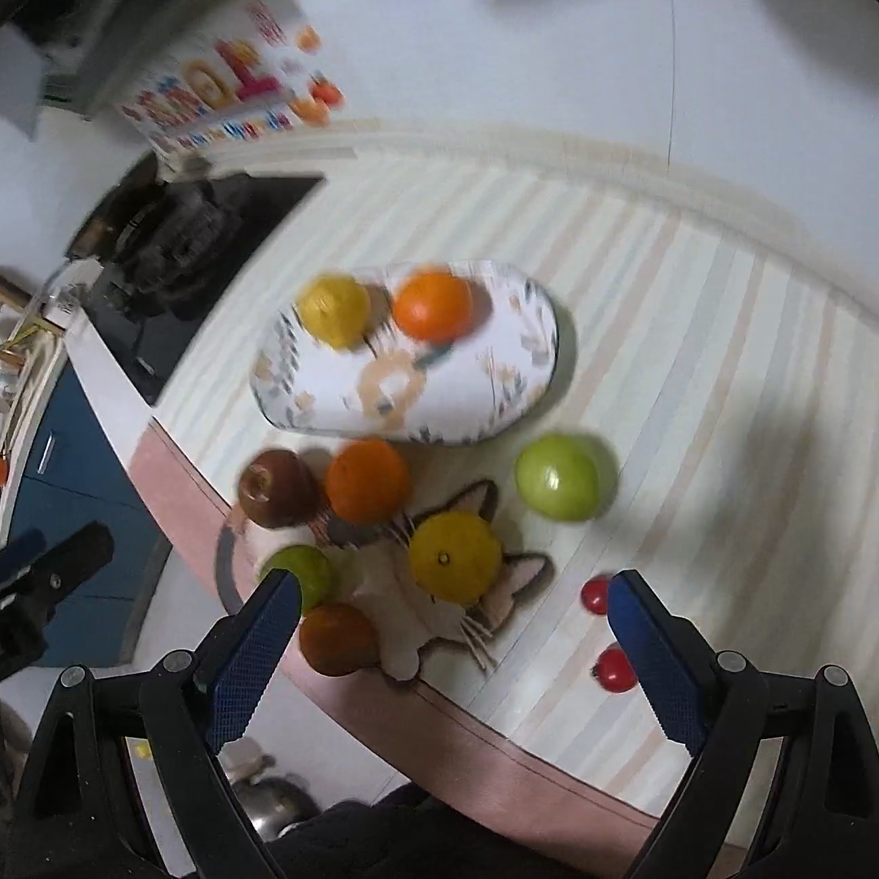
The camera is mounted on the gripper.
**Question:** Which lies at a shorter distance from the camera: the yellow fruit or the oval patterned plate?
**Answer:** The yellow fruit.

**Question:** Which one's nearer, the red apple or the dark orange?
**Answer:** The dark orange.

**Question:** How far should the jaws open to grab the yellow fruit? [metres]
**Answer:** 0.060 m.

**Question:** Figure out whether the striped cloth or the lemon is nearer the camera.
**Answer:** The striped cloth.

**Question:** Distance of the cat-shaped mat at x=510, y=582 from the lens? [metres]
**Answer:** 0.277 m.

